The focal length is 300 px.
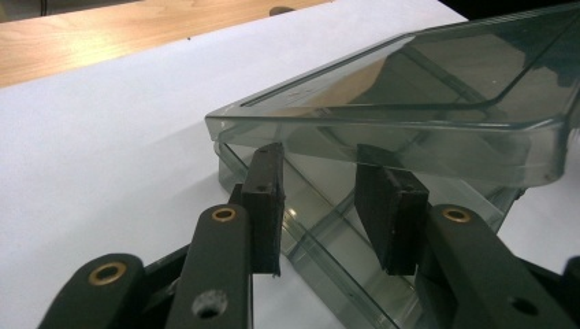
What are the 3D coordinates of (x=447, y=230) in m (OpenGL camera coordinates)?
(0.036, -0.015, -0.067)

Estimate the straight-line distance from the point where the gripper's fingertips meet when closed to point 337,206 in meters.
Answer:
0.08

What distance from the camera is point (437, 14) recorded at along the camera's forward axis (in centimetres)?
41.3

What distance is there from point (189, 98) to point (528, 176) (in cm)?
20.0

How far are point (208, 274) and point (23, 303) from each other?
0.12 meters

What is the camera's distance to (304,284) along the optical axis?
0.15m

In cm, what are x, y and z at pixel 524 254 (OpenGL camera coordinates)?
(16.1, -6.2, -20.1)

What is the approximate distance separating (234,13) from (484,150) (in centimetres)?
33.5

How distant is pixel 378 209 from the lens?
0.291 feet

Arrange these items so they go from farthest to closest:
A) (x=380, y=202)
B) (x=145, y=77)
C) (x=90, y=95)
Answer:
(x=145, y=77)
(x=90, y=95)
(x=380, y=202)

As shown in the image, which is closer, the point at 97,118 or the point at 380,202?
the point at 380,202

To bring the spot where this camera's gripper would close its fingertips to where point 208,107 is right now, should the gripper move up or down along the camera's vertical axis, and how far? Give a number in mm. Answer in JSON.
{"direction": "up", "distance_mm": 47}

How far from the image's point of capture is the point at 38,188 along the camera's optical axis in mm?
152

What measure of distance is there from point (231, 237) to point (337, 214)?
127 millimetres

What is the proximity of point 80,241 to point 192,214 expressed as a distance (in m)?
0.05

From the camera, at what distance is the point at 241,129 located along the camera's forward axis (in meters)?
0.12

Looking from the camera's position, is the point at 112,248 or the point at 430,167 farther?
the point at 112,248

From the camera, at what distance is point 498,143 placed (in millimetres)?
63

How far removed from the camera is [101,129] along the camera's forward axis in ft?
0.59

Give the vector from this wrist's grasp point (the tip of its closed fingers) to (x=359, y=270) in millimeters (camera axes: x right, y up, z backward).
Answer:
(29, -53, -53)

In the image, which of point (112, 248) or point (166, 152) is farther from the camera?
point (166, 152)

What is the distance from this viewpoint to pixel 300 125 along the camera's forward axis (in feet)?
0.32

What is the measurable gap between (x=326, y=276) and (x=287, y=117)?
8.0cm

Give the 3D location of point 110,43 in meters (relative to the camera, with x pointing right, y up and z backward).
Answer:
(-0.157, 0.106, -0.258)

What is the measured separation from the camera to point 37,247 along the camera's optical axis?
0.447 ft

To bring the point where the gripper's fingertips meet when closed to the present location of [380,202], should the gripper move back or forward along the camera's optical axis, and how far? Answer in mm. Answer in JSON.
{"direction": "back", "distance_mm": 26}

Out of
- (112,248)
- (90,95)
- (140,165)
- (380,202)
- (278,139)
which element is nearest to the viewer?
(380,202)
